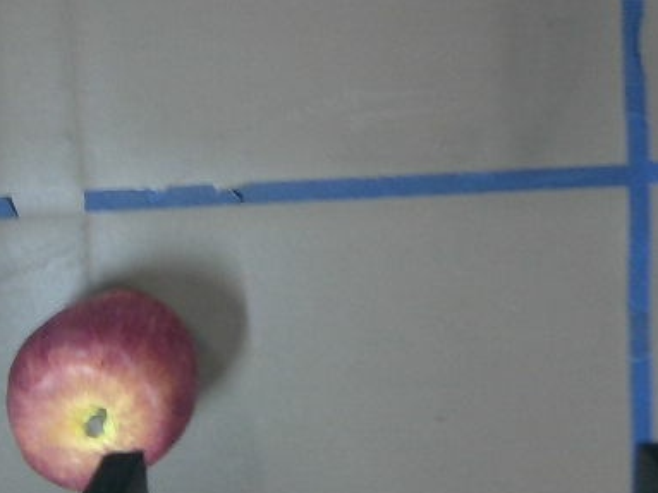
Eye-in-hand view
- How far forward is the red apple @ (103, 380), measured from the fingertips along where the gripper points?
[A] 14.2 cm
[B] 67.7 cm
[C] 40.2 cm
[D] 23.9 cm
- A
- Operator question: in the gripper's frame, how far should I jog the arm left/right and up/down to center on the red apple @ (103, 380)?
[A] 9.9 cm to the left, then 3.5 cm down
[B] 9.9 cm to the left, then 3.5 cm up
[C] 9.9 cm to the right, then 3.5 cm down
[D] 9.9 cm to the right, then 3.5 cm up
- A
